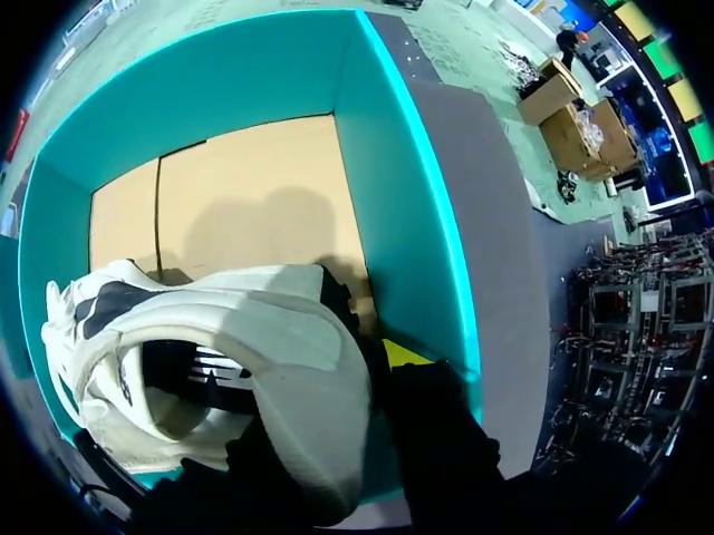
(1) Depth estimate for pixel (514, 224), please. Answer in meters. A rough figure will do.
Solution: Approximately 0.27m.
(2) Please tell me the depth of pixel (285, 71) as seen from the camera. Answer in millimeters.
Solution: Approximately 148mm.
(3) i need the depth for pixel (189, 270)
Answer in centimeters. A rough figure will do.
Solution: Approximately 18cm.
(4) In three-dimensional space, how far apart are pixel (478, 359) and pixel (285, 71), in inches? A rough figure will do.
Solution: Approximately 9in.
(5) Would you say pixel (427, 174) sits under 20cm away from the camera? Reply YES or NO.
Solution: YES.
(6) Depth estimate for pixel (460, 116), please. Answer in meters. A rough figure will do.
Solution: Approximately 0.28m.
